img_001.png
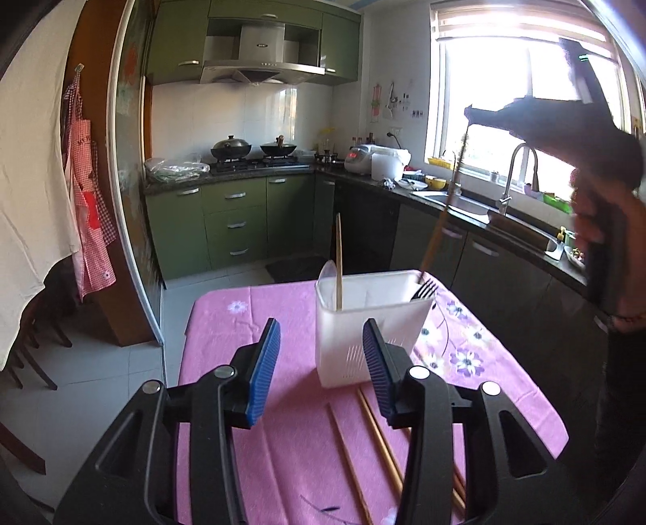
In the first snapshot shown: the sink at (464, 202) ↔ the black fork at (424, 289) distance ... 1.23 metres
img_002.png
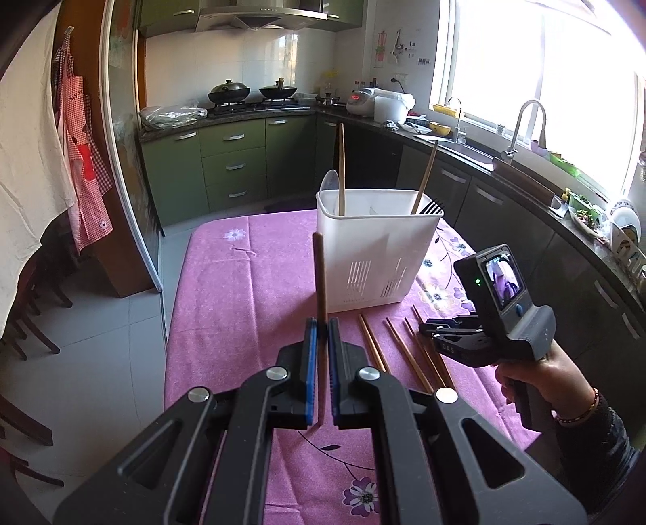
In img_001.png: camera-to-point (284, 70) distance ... 1.46 metres
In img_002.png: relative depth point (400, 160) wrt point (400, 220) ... 0.88 metres
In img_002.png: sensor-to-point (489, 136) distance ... 1.07 metres
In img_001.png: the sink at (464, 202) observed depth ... 1.23 metres
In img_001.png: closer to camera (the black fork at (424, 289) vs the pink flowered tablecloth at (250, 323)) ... The black fork
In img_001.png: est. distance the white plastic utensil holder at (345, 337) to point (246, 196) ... 1.60 metres
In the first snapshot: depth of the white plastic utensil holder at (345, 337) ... 0.27 metres
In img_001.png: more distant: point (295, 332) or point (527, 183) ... Point (527, 183)
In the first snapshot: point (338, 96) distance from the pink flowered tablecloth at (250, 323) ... 2.39 metres
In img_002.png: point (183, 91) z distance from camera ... 1.39 metres
